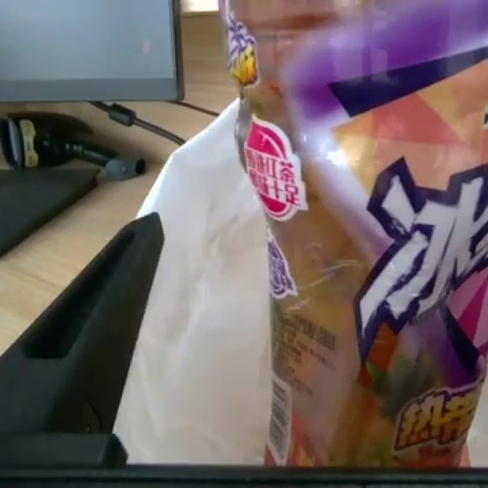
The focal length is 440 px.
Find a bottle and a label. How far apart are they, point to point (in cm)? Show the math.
Bottle: pixel (392, 133), depth ≈ 6.6 cm
Label: pixel (271, 160), depth ≈ 7.8 cm
Gap in the image plane ≈ 1.9 cm
Depth gap = 7.8 − 6.6 = 1.2 cm
Total distance = √(gap in the image plane² + depth gap²) = √(1.9² + 1.2²) = 2.2 cm
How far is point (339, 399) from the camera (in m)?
0.093
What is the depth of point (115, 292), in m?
0.090
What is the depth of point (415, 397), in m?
0.092
